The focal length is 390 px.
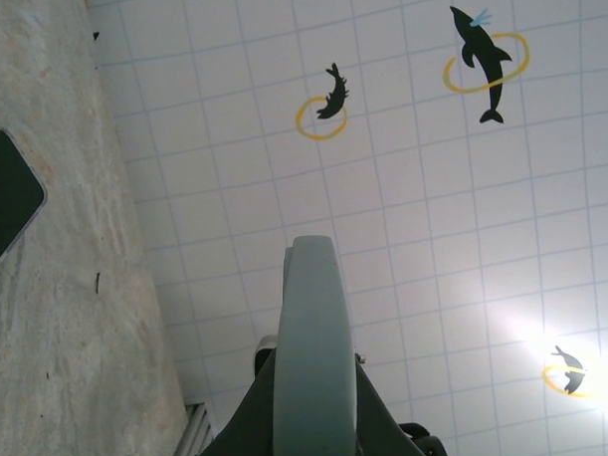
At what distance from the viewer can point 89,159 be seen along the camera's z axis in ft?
1.512

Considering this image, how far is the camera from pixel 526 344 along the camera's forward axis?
26.66 inches

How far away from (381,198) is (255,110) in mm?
245

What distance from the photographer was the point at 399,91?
0.607 meters

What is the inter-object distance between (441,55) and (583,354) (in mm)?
573

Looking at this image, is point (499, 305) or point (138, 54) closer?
point (138, 54)

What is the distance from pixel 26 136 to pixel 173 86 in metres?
0.283

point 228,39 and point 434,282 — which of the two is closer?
point 228,39

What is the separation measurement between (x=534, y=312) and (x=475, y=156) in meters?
0.292

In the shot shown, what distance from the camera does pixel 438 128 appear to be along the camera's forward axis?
24.30 inches

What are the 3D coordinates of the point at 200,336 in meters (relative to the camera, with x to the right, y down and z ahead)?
(-0.178, 0.185, 0.667)

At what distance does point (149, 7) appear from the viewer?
0.586m

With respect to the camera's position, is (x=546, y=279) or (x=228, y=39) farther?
(x=546, y=279)

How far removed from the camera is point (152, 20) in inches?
23.21

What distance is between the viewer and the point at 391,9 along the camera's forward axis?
0.588 m

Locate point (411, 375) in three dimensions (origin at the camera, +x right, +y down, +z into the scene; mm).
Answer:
(191, 262, 687)

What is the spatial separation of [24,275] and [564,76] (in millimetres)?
754

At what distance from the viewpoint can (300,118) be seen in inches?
24.18

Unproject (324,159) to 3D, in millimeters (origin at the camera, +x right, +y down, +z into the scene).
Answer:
(33, -108, 624)

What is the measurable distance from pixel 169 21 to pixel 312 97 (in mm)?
244

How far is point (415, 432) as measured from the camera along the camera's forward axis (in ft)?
0.985
